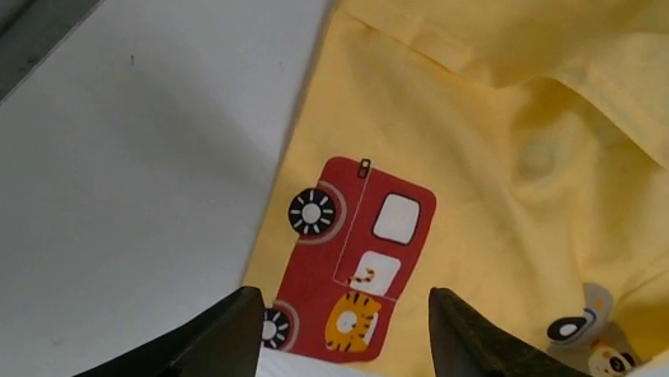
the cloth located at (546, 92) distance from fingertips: 4 inches
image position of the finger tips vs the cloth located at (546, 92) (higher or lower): lower
